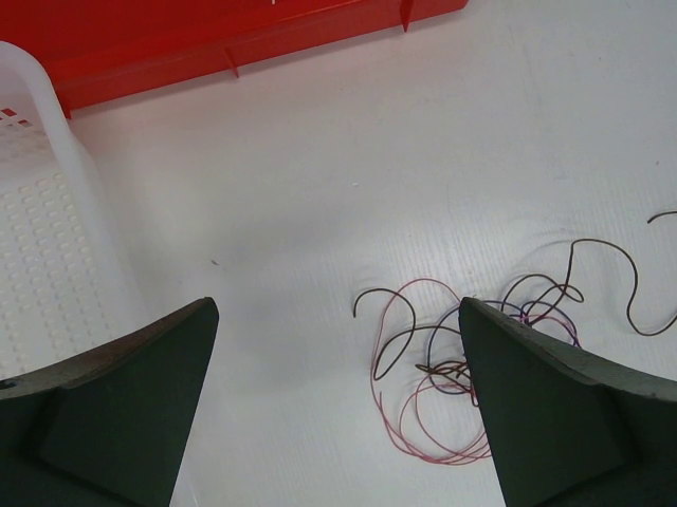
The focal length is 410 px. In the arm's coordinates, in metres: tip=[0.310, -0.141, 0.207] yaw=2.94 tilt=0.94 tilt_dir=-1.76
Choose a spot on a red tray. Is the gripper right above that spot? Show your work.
Red tray: pixel (104, 50)
Where the gripper would land: (329, 296)
Offset right in the picture: about -0.148 m
Offset up in the picture: about 0.168 m
Picture right, in the arm's axes = (cos(yaw), sin(yaw)) = (cos(2.94), sin(2.94)) = (-0.980, 0.200)
Picture up, in the arm's axes = (-sin(yaw), cos(yaw)) = (-0.200, -0.980)
Move = offset right * picture right + offset up * picture up = -0.148 * (-0.980, 0.200) + 0.168 * (-0.200, -0.980) = (0.111, -0.194) m
Goal = tip + move = (0.310, -0.141) + (0.111, -0.194) = (0.421, -0.335) m
Distance to move = sqrt(0.111^2 + (-0.194)^2) = 0.224 m
Lined up (within 0.02 m)? 0.224 >= 0.02, so no
